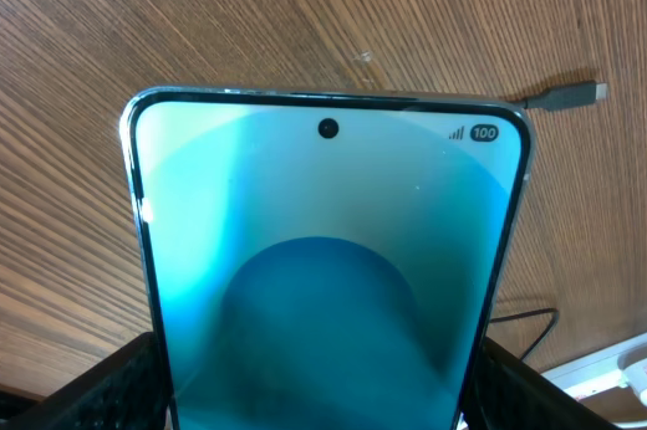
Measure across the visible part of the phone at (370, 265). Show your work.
Physical size ~ 6.9 cm
Endpoints: (143, 260), (500, 268)
Size in pixels = sqrt((500 - 143)**2 + (268 - 260)**2) = 357 px
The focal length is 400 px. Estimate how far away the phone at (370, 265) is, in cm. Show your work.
Depth = focal length * physical size / size in pixels = 400 * 6.9 / 357 = 7.7 cm
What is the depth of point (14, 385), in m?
0.303
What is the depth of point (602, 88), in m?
0.207
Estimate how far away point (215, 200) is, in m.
0.073
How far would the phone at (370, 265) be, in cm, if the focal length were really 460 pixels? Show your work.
Depth = focal length * physical size / size in pixels = 460 * 6.9 / 357 = 8.9 cm
